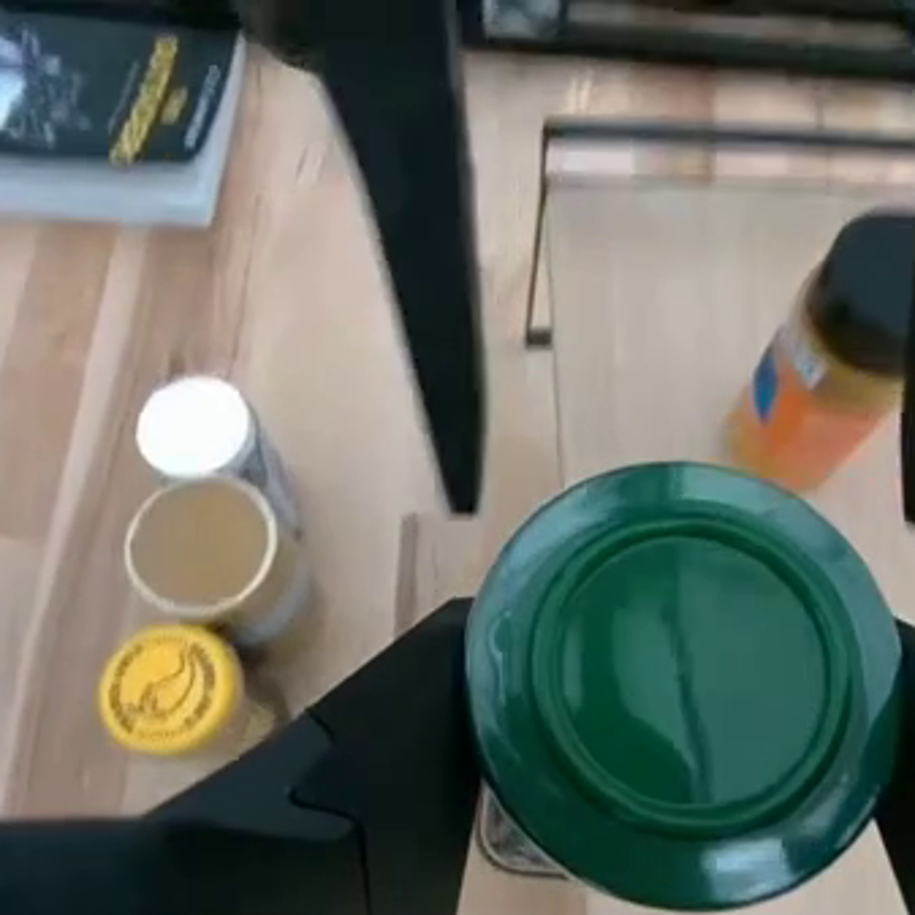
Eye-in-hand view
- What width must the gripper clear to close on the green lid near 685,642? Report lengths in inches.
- approximately 1.7in
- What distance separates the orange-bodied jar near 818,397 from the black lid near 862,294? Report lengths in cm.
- approximately 4.2cm
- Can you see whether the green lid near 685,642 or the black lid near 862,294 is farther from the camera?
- the black lid
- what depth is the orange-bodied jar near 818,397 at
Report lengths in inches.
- approximately 10.8in
